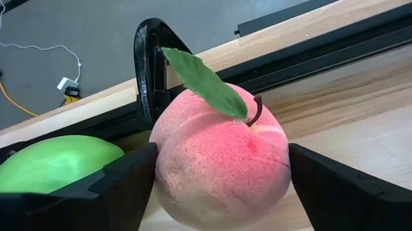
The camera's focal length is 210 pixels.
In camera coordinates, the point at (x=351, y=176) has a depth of 70mm.
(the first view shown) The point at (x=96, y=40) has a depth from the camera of 1129mm.
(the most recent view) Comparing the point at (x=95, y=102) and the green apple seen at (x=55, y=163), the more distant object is the point at (x=95, y=102).
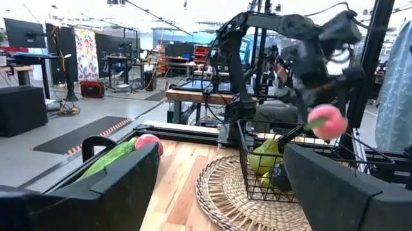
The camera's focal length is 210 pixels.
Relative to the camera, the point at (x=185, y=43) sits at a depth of 5247mm.
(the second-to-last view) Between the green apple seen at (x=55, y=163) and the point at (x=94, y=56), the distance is 1205mm.
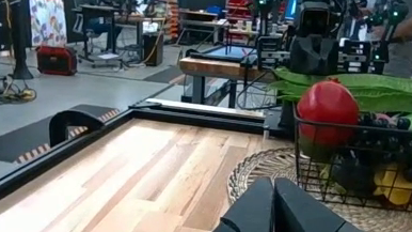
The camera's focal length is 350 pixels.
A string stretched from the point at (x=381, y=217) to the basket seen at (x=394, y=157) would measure 82mm.
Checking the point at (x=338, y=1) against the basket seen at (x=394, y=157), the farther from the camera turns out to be the point at (x=338, y=1).
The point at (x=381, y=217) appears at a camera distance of 429mm.
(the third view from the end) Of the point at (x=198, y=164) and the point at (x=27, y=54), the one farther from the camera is the point at (x=27, y=54).
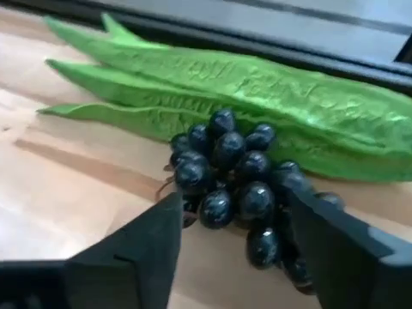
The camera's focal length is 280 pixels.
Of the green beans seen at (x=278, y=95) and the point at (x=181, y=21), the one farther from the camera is the point at (x=181, y=21).
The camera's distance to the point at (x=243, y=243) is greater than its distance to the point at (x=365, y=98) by 27mm.
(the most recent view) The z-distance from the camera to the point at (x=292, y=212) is 102mm.
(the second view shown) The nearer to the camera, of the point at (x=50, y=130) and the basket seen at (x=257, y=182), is the basket seen at (x=257, y=182).
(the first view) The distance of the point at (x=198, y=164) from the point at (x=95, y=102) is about 134mm.
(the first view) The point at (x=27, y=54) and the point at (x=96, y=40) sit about 517mm from each other.
